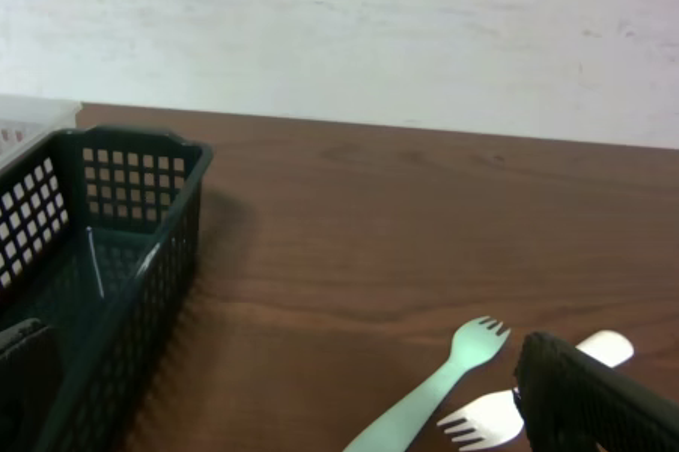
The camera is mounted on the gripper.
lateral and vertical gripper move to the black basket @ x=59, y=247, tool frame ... Left: 17.4 centimeters; down: 12.6 centimeters.
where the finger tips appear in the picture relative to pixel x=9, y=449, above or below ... Above.
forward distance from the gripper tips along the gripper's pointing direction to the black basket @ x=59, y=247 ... 24.6 centimeters.
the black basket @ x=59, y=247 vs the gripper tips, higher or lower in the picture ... Higher.
